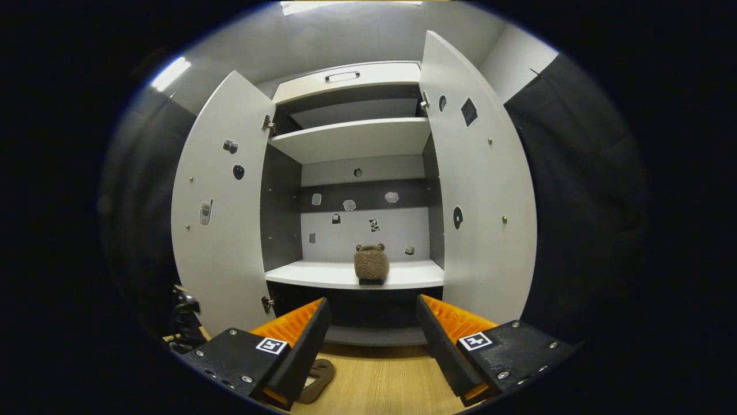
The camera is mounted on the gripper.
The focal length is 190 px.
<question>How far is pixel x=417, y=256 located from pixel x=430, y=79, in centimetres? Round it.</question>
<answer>65 centimetres</answer>
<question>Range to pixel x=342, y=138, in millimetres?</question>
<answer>520 millimetres</answer>
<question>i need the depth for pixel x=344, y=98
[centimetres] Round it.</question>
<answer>50 centimetres</answer>
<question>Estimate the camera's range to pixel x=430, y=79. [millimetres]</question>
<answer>300 millimetres</answer>
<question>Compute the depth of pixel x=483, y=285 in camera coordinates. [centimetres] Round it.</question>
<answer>19 centimetres</answer>
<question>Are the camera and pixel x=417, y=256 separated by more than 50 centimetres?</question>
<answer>Yes</answer>
